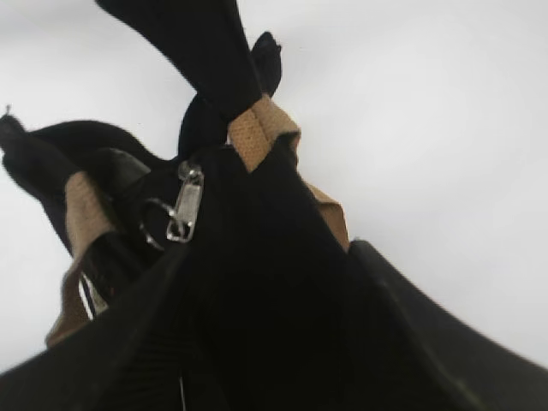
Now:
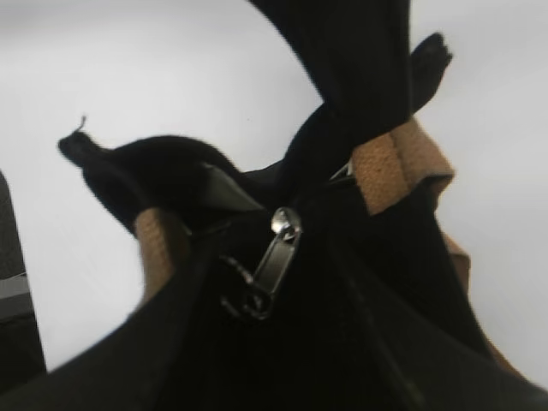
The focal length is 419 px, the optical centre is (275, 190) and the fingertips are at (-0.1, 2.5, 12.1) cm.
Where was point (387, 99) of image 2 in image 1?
[242, 82]
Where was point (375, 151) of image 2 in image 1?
[243, 124]
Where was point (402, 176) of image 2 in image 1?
[265, 138]
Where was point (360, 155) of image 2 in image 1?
[234, 128]
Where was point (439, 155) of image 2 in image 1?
[288, 119]
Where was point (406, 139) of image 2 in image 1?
[262, 111]
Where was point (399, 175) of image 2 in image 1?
[262, 137]
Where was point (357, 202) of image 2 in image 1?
[239, 165]
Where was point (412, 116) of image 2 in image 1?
[263, 94]
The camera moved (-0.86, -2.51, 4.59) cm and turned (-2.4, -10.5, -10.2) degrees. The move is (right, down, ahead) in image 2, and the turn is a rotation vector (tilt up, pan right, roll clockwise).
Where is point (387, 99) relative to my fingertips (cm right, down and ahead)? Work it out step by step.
Same point in image 1: (242, 82)
Lens distortion: small
With the camera's turn undone = (242, 82) rotated by (2.4, 10.5, 10.2) degrees = (340, 65)
Parallax in x = 340 - 387 = -47 px
Pixels from centre = 340 - 275 = 65 px
Depth = (focal length * move right - pixels from centre * move ahead) / parallax = (419 * (-0.86) - 65 * 4.59) / (-47) = (-360.34 - 298.35) / (-47) = -658.69 / (-47) = 14.0 cm
Right of the camera = (x - centre x) * depth / focal length = (387 - 275) * 14.0 / 419 = 3.7 cm
Down from the camera = (y - centre y) * depth / focal length = (99 - 190) * 14.0 / 419 = -3.0 cm
Offset = (right, down, depth) - fingertips = (3.7, -3.0, 14.0) - (-0.1, 2.5, 12.1) = (3.8, -5.5, 1.9) cm
Between the fingers? no
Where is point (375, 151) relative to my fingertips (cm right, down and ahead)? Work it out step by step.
Same point in image 1: (243, 124)
Lens distortion: small
With the camera's turn undone = (243, 124) rotated by (2.4, 10.5, 10.2) degrees = (334, 108)
Parallax in y = 108 - 151 = -43 px
Pixels from centre = 108 - 190 = -82 px
Depth = (focal length * move down - pixels from centre * move ahead) / parallax = (419 * (-2.51) - (-82) * 4.59) / (-43) = (-1051.69 - (-376.38)) / (-43) = -675.31 / (-43) = 15.7 cm
Right of the camera = (x - centre x) * depth / focal length = (375 - 275) * 15.7 / 419 = 3.7 cm
Down from the camera = (y - centre y) * depth / focal length = (151 - 190) * 15.7 / 419 = -1.5 cm
Offset = (right, down, depth) - fingertips = (3.7, -1.5, 15.7) - (-0.1, 2.5, 12.1) = (3.8, -4.0, 3.6) cm
Between the fingers? no
